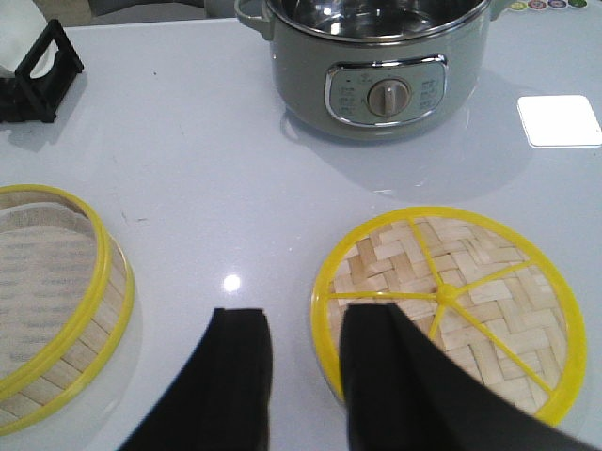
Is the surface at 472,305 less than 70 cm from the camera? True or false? true
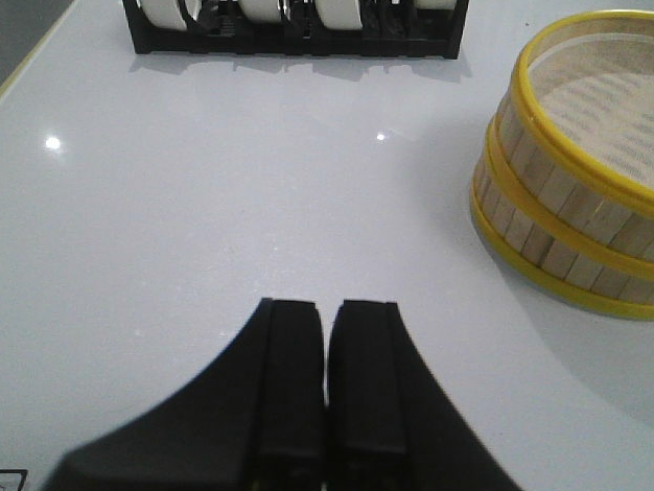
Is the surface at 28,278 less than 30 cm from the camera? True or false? false
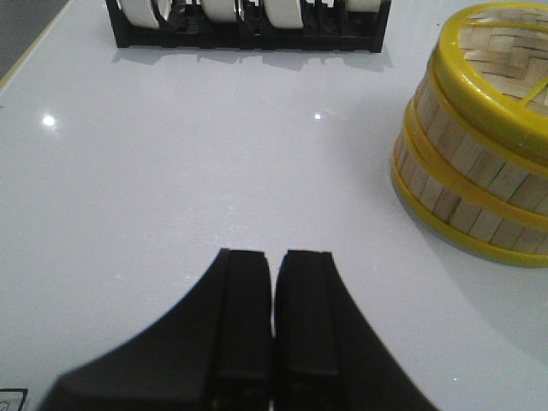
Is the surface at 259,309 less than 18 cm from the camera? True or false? true
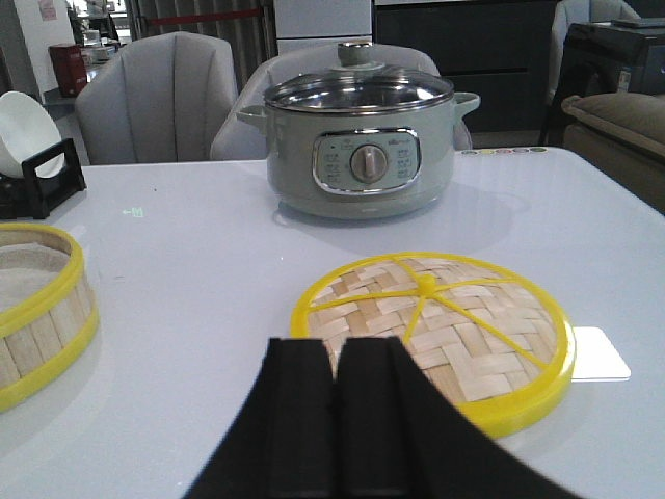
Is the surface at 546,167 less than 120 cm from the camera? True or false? true
